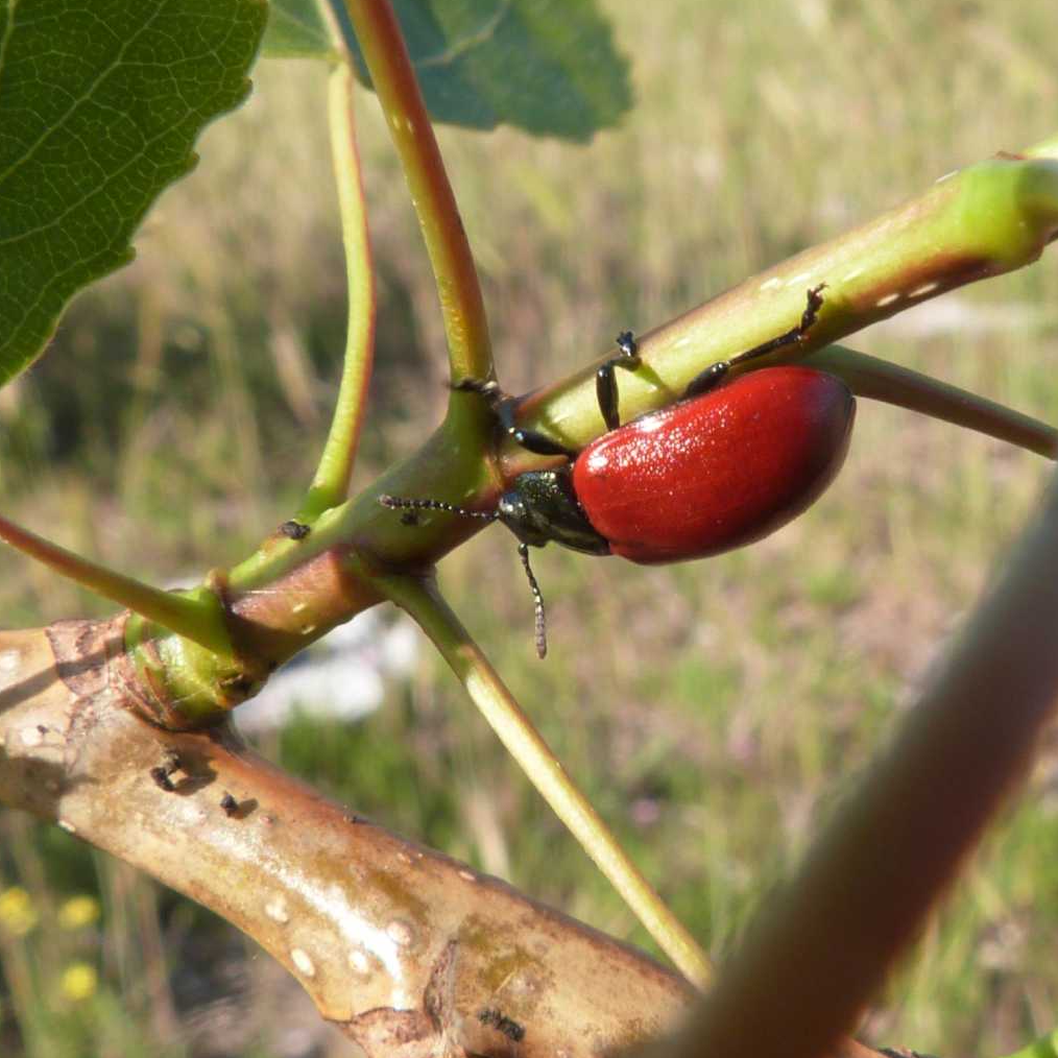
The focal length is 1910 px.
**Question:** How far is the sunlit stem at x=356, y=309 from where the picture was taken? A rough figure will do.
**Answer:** 58 mm.

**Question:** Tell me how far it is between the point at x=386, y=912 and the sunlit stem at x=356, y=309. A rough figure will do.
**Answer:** 19 mm.

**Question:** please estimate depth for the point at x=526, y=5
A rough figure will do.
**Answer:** 81 mm.

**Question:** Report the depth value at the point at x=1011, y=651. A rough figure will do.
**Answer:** 34 mm.

